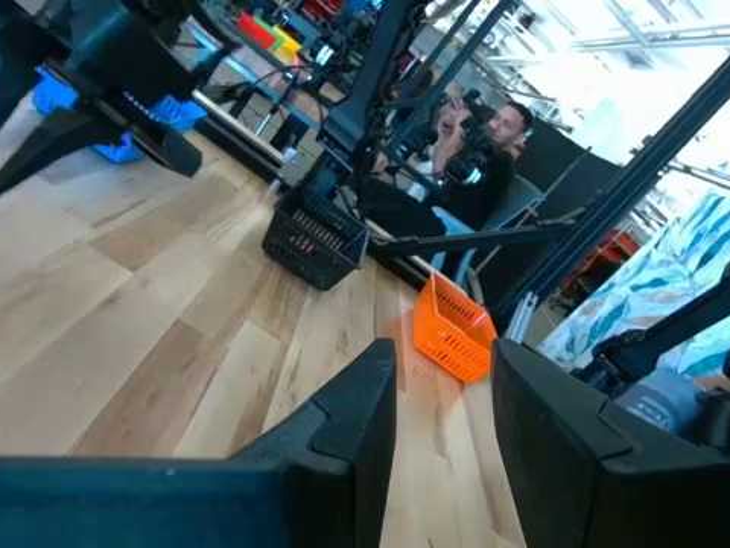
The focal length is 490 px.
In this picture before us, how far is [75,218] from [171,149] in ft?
0.353

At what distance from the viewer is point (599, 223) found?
0.707m

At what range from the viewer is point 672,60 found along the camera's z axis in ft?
12.014

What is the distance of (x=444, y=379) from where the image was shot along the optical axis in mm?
589

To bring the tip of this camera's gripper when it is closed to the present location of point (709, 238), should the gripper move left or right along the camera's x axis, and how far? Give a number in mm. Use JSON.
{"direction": "right", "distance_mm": 808}

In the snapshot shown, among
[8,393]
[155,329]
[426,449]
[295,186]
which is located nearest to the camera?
[8,393]

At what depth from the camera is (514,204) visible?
2123 mm

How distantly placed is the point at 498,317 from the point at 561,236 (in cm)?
16.5

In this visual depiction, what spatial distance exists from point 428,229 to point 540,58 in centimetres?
298.1

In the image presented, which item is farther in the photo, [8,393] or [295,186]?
[295,186]

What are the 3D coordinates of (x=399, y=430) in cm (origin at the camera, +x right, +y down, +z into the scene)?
(3.2, 14.1, 44.3)

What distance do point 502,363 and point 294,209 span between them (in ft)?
1.914

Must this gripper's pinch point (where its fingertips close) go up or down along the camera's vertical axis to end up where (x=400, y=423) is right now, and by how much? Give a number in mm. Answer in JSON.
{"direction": "down", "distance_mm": 118}

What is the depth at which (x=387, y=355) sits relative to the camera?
9.4cm

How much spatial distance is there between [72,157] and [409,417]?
386 mm

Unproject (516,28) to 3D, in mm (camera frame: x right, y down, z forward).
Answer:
(1359, -2201, 4306)

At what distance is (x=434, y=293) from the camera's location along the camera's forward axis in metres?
0.653

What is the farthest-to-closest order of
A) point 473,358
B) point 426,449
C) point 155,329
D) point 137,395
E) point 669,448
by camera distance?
point 473,358 > point 426,449 > point 155,329 > point 137,395 > point 669,448

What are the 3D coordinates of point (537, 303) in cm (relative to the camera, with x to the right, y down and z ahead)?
(28.1, 4.8, 78.0)

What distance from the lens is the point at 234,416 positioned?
0.334m

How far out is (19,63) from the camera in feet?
0.942

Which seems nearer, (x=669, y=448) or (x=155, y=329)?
(x=669, y=448)

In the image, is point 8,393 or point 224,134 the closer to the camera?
point 8,393

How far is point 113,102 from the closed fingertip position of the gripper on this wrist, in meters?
0.307

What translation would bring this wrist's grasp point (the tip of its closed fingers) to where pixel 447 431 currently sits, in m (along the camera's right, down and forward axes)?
(0.066, 0.141, 0.389)

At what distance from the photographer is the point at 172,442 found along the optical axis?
289 millimetres

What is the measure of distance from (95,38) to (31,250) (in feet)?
0.487
